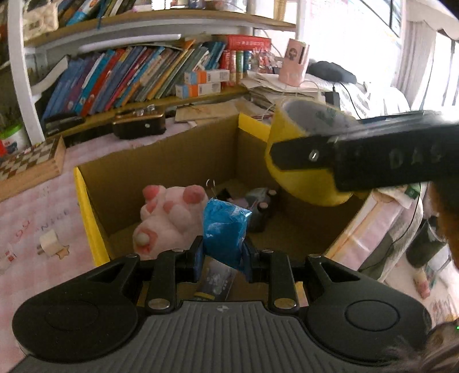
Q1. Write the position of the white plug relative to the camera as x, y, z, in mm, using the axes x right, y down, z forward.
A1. (-239, 72, 220)

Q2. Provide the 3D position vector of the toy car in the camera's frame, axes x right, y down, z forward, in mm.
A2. (47, 20, 259)

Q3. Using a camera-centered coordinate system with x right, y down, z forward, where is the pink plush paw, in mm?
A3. (-52, 28, 211)

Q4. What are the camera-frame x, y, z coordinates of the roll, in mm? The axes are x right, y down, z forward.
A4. (48, -4, 122)

